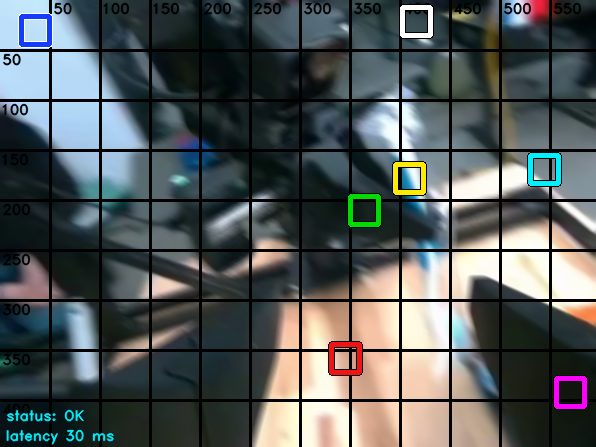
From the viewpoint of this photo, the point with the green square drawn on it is 214 millimeters away.
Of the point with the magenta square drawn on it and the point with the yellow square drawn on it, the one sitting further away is the point with the yellow square drawn on it.
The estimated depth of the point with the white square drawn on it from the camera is 3445 millimeters.
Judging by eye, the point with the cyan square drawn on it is 2157 millimeters from the camera.
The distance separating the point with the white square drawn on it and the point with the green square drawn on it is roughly 3826 millimeters.
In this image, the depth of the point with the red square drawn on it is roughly 515 millimeters.
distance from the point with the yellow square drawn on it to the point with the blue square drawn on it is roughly 3764 millimeters
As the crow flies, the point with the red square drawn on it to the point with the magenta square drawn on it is 476 millimeters.
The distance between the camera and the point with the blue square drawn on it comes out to 3124 millimeters.
